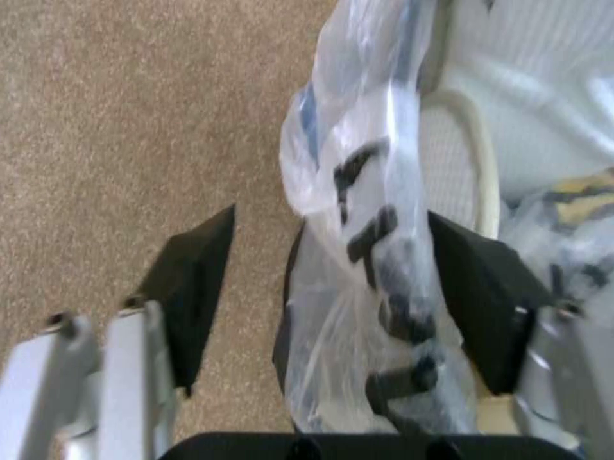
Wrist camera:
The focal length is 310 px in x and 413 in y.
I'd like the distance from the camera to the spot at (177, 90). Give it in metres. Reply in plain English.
The camera is separated from the spot at (177, 90) by 0.34 metres.
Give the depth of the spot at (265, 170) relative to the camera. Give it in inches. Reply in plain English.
The depth of the spot at (265, 170) is 14 inches.
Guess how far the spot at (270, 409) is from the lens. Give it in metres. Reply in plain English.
The range from the camera to the spot at (270, 409) is 0.33 metres.
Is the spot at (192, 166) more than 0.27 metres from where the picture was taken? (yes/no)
Yes
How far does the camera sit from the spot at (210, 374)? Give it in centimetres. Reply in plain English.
The spot at (210, 374) has a depth from the camera of 32 centimetres.
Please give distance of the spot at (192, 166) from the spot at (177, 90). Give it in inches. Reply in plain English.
The Euclidean distance from the spot at (192, 166) to the spot at (177, 90) measures 3 inches.
